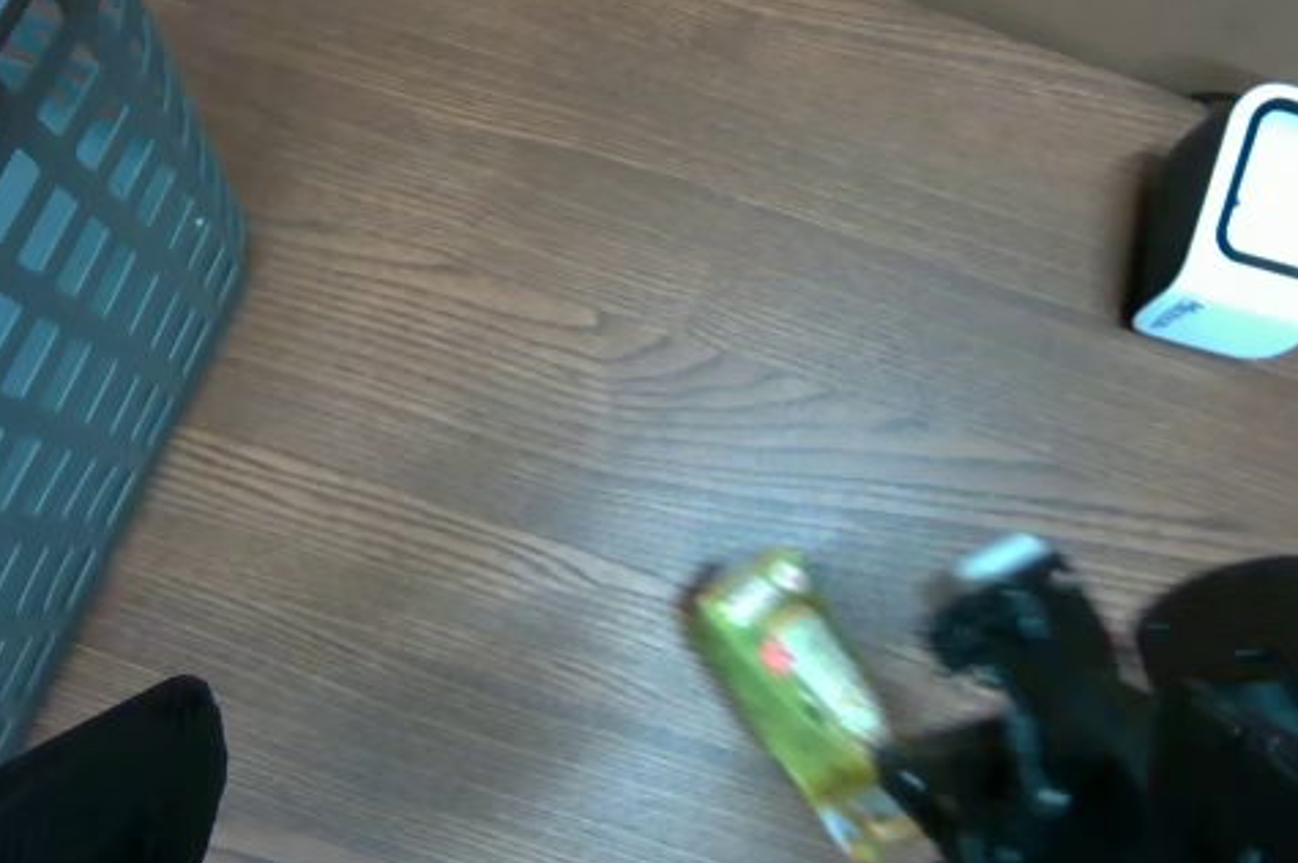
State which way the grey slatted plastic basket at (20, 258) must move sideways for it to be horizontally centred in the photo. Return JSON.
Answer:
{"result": "right"}
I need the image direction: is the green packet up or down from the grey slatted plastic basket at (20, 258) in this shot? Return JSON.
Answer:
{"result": "down"}
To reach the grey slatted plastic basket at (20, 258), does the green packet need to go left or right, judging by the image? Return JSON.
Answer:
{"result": "left"}
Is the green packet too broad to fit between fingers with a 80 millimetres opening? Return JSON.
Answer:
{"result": false}
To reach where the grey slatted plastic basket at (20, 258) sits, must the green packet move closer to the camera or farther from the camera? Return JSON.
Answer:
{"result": "closer"}
